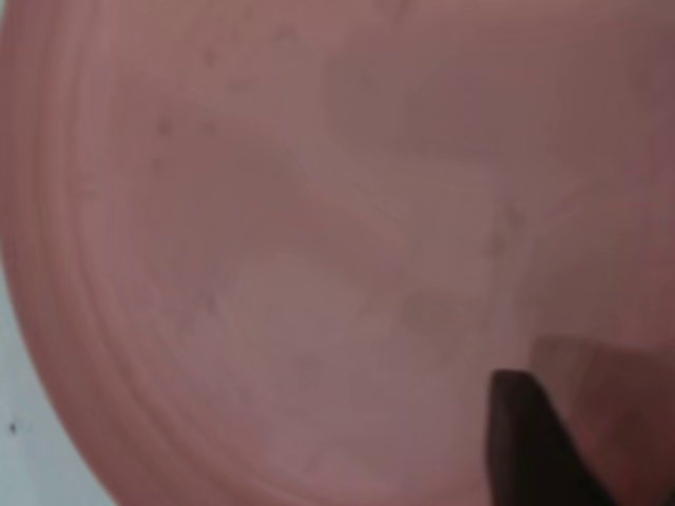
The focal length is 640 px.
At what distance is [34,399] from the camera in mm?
266

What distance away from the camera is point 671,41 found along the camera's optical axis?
0.11 meters

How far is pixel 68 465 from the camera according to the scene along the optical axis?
10.25 inches

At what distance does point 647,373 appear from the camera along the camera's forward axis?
11.8 centimetres

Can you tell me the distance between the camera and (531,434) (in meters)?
0.10

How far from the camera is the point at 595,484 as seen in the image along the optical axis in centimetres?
8.7

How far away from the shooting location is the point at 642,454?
0.410 feet

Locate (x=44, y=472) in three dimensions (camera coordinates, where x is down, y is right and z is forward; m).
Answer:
(0.090, -0.120, 0.272)

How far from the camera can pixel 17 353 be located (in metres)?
0.27

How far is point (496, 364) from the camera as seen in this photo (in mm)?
135

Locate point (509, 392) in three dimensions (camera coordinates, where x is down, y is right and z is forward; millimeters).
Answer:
(24, 31, 114)

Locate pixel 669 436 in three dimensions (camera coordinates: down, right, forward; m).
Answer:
(0.033, 0.062, 0.119)
